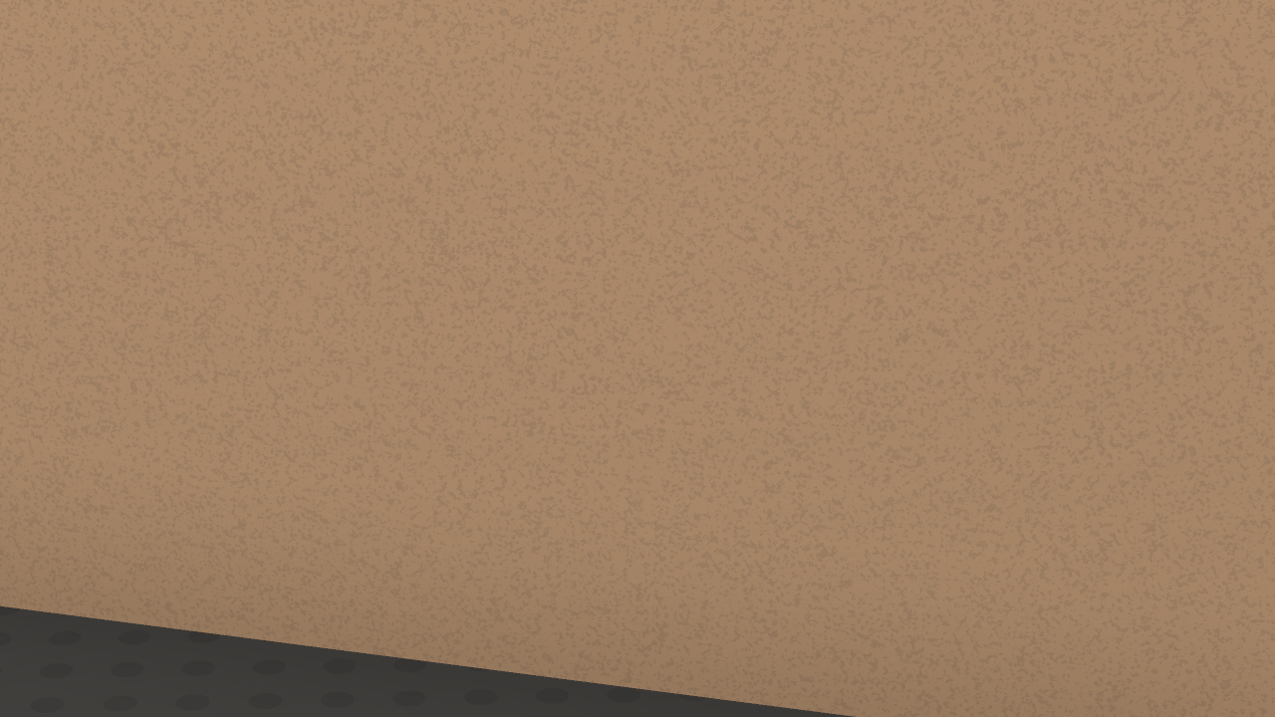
Operator: What's the camera depth reading for the spot at pixel (680,509)? I need it in mm.
Robot: 572 mm
Operator: Camera-to-spot at pixel (1009,576) range? I need it in mm.
Robot: 560 mm
Operator: For this image, is the spot at pixel (25,132) less than 1000 mm away from the camera? True or false?
Robot: True
